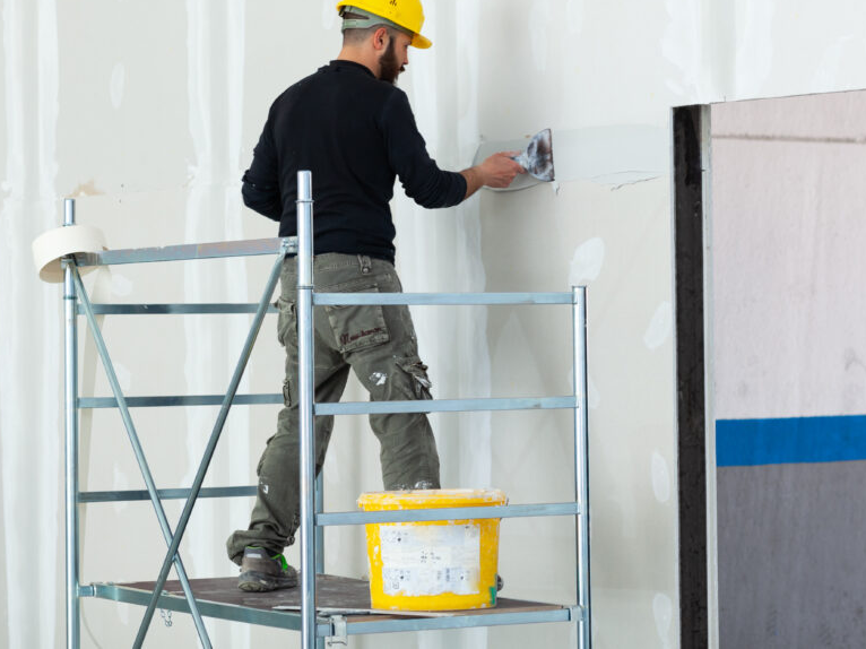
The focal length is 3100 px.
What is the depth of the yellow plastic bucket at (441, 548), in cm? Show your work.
Opposite edges: (357, 501), (507, 501)
Physical size: about 33.3 cm
Apparent size = 507 - 357 = 150 px
Distance from the camera = focal length * physical size / apparent size = 3100 * 33.3 / 150 = 688.2 cm
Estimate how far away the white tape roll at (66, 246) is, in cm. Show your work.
Opposite edges: (38, 276), (99, 229)
Physical size: about 20.3 cm
Apparent size = sqrt((99 - 38)^2 + (276 - 229)^2) = 77 px
Distance from the camera = focal length * physical size / apparent size = 3100 * 20.3 / 77 = 817.3 cm
